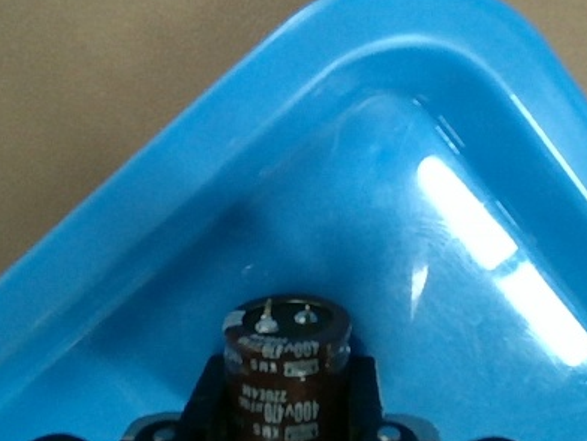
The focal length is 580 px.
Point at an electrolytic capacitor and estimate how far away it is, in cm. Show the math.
Location: (286, 405)
Edges: (231, 408), (348, 408)
Size in the image = 348 - 231 = 117 px
True size: about 2.7 cm
Distance from the camera = focal length * true size / size in the image = 580 * 2.7 / 117 = 13.4 cm
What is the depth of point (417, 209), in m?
0.149
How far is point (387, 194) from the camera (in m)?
0.148
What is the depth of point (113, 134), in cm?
14.4
